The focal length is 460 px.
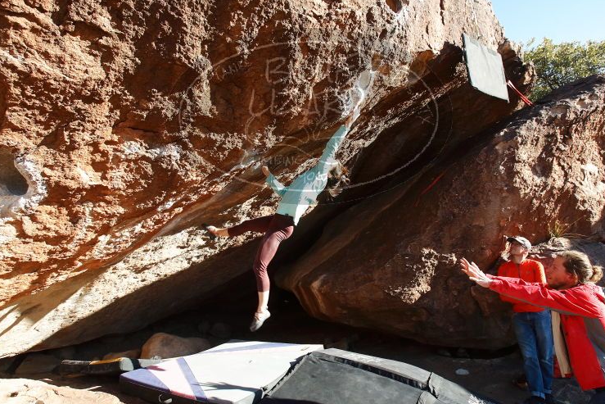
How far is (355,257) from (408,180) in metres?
1.15

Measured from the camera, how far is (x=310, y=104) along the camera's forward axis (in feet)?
11.9

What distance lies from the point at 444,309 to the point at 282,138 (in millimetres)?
2382

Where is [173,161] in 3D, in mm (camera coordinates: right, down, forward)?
(-916, -286, 3301)

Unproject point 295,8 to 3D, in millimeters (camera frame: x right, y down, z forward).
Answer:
(-42, -1265, 3024)

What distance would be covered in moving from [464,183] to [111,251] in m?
3.31

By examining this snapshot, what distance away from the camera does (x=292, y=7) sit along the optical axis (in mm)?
3005

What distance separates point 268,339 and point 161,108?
11.5ft

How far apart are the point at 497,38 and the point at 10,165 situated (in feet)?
15.5

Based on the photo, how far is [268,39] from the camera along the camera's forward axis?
307 cm

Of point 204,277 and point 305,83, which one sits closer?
point 305,83

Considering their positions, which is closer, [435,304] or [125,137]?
[125,137]

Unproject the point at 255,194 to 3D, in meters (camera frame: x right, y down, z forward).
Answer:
(-0.47, -0.07, 4.59)

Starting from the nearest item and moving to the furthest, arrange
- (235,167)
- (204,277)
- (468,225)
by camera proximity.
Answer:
(235,167) < (468,225) < (204,277)

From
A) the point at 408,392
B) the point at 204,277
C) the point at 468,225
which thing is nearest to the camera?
the point at 408,392

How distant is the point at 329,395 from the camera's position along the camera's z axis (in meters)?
3.01

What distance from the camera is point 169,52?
279 centimetres

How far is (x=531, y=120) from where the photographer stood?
4521 millimetres

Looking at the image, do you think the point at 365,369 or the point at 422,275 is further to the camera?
the point at 422,275

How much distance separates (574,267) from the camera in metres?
2.86

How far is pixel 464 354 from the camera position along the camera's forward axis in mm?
4699

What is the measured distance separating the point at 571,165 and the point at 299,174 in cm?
280

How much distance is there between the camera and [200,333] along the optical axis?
5.87 metres
